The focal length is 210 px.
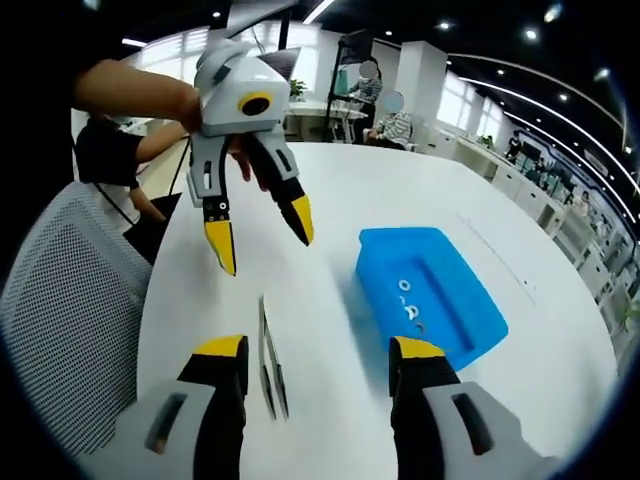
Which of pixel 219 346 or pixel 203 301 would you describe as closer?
pixel 219 346

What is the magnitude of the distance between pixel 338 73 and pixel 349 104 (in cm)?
43.9

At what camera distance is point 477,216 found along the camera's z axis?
17.01 inches

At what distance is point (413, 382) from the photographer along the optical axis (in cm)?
6.2

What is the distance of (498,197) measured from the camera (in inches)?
24.75

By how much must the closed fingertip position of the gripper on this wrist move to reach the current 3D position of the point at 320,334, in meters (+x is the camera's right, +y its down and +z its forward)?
(-0.005, 0.023, 0.061)

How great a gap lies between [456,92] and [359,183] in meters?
5.326

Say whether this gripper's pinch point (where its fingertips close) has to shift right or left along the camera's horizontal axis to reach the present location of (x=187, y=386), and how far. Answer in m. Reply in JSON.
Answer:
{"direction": "left", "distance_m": 0.053}

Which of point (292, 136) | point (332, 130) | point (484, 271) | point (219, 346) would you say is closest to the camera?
point (219, 346)

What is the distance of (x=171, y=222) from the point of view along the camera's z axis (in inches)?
11.06

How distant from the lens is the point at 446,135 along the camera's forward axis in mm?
2444

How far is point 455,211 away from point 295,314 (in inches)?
17.16

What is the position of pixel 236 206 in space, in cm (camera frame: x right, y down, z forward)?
(-14.3, -6.4, 33.2)

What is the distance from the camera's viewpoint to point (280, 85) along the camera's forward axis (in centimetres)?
12.9

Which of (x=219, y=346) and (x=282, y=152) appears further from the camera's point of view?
(x=282, y=152)

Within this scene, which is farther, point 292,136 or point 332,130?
point 292,136

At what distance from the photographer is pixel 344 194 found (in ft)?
1.314

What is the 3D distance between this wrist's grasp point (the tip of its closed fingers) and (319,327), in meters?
0.070

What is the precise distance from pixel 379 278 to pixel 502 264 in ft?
1.042

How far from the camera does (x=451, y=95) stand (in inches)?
127.13

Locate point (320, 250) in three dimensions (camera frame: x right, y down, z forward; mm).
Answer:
(-2, 8, 275)

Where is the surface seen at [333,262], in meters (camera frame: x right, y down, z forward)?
(0.015, 0.023, 0.261)

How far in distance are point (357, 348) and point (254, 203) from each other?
276 millimetres

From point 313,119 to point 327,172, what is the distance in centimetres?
226.4

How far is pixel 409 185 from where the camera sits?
1.612ft

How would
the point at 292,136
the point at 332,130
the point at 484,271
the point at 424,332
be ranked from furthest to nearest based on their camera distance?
the point at 292,136, the point at 332,130, the point at 484,271, the point at 424,332

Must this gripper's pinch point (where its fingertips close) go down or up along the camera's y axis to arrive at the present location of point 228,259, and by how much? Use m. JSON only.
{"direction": "up", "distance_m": 0.049}
